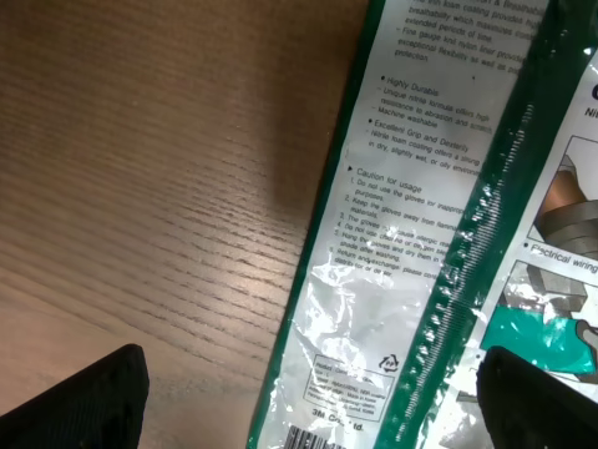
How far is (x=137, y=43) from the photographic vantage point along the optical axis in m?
0.159

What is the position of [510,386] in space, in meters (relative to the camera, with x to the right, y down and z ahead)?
(0.042, 0.032, 0.079)

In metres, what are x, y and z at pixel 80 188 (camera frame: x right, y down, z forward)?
(-0.094, -0.015, 0.175)

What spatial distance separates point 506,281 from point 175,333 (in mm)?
142

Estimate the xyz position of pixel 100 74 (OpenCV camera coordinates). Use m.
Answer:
(-0.079, -0.060, 0.163)

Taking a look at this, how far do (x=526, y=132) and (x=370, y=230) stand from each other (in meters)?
0.063

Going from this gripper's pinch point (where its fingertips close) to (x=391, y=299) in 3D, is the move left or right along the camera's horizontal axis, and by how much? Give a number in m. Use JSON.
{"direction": "right", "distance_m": 0.035}

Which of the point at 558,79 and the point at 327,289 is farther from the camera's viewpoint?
the point at 327,289

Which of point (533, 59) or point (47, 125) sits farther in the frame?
point (47, 125)

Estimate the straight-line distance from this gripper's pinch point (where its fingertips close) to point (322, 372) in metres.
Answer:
0.080

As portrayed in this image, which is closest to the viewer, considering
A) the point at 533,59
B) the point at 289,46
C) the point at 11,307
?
the point at 533,59

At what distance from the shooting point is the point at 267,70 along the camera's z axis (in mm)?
155

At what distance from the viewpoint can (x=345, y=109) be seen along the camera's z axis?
0.146m

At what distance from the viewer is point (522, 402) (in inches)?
2.92

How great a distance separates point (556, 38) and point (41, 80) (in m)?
0.192

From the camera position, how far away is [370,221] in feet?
0.500

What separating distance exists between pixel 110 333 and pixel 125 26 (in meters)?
0.133

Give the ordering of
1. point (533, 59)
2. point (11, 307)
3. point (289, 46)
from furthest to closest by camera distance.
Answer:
point (11, 307), point (289, 46), point (533, 59)

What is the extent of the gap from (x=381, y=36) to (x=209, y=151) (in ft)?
0.256

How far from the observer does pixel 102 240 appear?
0.179 m

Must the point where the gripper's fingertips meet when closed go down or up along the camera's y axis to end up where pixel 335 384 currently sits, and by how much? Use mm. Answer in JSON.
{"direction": "down", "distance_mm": 33}

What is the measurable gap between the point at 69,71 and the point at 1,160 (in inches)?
1.99

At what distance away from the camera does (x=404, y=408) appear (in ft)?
0.547

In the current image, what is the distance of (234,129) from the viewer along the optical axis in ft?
0.531

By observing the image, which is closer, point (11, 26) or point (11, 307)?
point (11, 26)

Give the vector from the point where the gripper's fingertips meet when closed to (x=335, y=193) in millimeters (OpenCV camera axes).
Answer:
(12, -45, 57)

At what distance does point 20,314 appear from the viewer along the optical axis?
193mm
